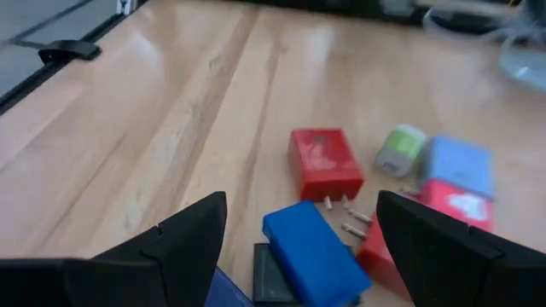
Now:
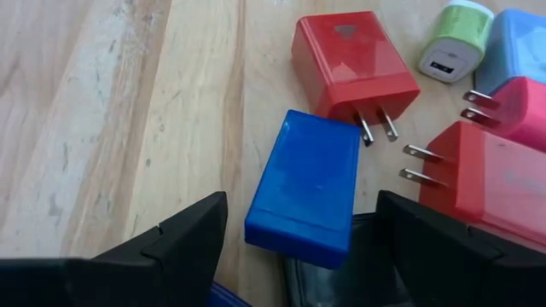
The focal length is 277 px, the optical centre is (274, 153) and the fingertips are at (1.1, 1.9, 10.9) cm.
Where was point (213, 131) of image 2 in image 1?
[230, 190]
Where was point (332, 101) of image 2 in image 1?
[306, 180]
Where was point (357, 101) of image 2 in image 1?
[322, 182]
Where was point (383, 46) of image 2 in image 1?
[344, 151]
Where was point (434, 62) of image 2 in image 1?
[386, 164]
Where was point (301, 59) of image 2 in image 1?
[292, 153]
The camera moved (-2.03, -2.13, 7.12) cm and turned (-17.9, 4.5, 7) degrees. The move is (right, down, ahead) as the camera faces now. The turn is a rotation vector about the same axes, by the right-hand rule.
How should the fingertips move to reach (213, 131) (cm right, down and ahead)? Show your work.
In image 1: (230, 190)
Lens distortion: small
Corrected for the turn = (230, 190) rotated by (17.9, -4.5, -7) degrees = (207, 109)
Disparity in y = 109 − 131 = -22 px
Pixels from centre = 109 − 153 = -44 px
Depth = (focal length × move down − pixels from centre × move ahead) ÷ disparity = (277 × (-2.13) − (-44) × 7.12) ÷ (-22) = (-590.01 − (-313.28)) ÷ (-22) = -276.73 ÷ (-22) = 12.6 cm
Right of the camera = (x − centre x) × depth ÷ focal length = (213 − 274) × 12.6 ÷ 277 = -2.8 cm
Down from the camera = (y − centre y) × depth ÷ focal length = (131 − 153) × 12.6 ÷ 277 = -1.0 cm
From the fingertips = (right, down, depth) − fingertips = (-2.8, -1.0, 12.6) − (1.1, 1.9, 10.9) = (-3.9, -2.9, 1.7) cm
Between the fingers? no
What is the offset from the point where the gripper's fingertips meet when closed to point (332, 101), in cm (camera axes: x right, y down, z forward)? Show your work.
In image 1: (306, 180)
Lens distortion: small
Corrected for the turn = (306, 180) rotated by (17.9, -4.5, -7) degrees = (282, 90)
Disparity in x = 282 − 332 = -50 px
Pixels from centre = 282 − 274 = 8 px
Depth = (focal length × move right − pixels from centre × move ahead) ÷ disparity = (277 × (-2.03) − 8 × 7.12) ÷ (-50) = (-562.31 − 56.96) ÷ (-50) = -619.27 ÷ (-50) = 12.4 cm
Right of the camera = (x − centre x) × depth ÷ focal length = (332 − 274) × 12.4 ÷ 277 = 2.6 cm
Down from the camera = (y − centre y) × depth ÷ focal length = (101 − 153) × 12.4 ÷ 277 = -2.3 cm
From the fingertips = (right, down, depth) − fingertips = (2.6, -2.3, 12.4) − (1.1, 1.9, 10.9) = (1.5, -4.2, 1.5) cm
Between the fingers? no
